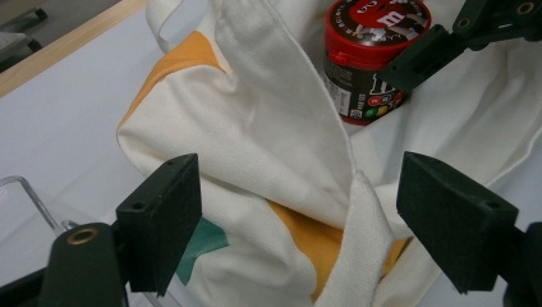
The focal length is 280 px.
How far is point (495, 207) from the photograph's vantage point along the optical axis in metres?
0.063

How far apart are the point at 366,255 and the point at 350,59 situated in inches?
4.99

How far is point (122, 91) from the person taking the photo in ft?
0.922

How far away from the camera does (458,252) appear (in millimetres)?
70

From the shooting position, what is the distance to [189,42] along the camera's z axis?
201 millimetres

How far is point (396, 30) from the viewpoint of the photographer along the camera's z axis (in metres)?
0.163

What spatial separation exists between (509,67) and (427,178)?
0.169m

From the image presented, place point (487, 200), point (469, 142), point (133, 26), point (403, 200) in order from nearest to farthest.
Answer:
point (487, 200) < point (403, 200) < point (469, 142) < point (133, 26)

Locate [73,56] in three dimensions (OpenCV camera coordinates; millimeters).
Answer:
(-235, -115, 327)

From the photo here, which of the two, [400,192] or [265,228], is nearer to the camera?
[400,192]

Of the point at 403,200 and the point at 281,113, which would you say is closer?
the point at 403,200

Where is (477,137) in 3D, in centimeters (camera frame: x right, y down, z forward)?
(13.2, -1.0, 17.7)

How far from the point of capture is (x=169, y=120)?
0.481ft

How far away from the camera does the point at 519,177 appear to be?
0.580 feet

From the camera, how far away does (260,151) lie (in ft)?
0.471

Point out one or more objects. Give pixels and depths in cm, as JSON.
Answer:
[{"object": "can", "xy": [367, 58], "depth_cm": 16.5}, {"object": "bag", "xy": [256, 142], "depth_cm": 14.8}]

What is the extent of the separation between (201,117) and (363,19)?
0.116m

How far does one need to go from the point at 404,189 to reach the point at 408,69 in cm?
9.2
